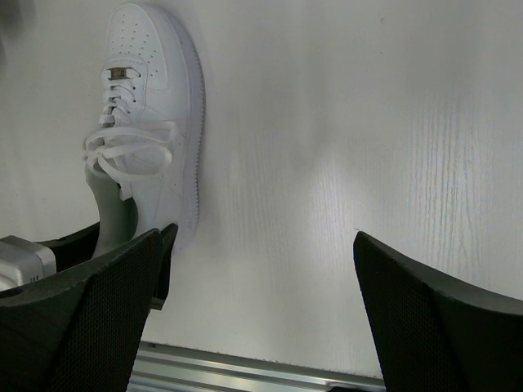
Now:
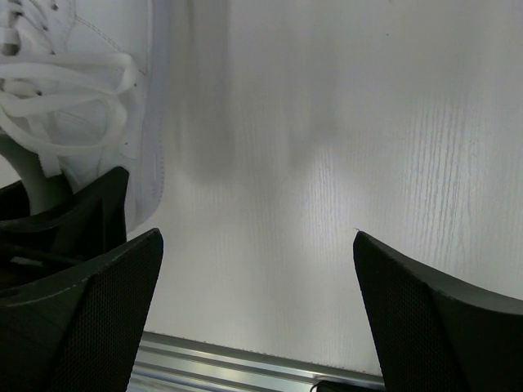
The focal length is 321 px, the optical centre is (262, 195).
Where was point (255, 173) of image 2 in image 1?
[261, 186]
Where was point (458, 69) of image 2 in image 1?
[448, 82]
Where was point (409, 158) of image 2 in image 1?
[407, 167]
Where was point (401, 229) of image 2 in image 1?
[404, 234]
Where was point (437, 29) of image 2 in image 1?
[427, 46]
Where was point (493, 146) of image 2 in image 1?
[486, 152]
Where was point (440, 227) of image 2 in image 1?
[441, 231]
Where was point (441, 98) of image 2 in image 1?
[435, 109]
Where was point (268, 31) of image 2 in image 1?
[269, 53]
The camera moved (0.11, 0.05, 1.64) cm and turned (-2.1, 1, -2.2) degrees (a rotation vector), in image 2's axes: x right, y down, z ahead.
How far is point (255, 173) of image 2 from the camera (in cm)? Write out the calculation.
Match in image 1: (261, 186)
Lens distortion: small
Corrected for the turn = (261, 186) rotated by (2.1, -1, 2.2) degrees = (256, 174)
Disparity in x = 256 - 255 = 1 px, too small to triangulate
Estimated depth: about 35.0 cm
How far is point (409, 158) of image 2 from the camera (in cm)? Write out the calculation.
Match in image 1: (407, 167)
Lens distortion: small
Corrected for the turn = (407, 167) rotated by (2.1, -1, 2.2) degrees = (402, 161)
Disparity in x = 402 - 409 = -7 px, too small to triangulate
Estimated depth: about 30.1 cm
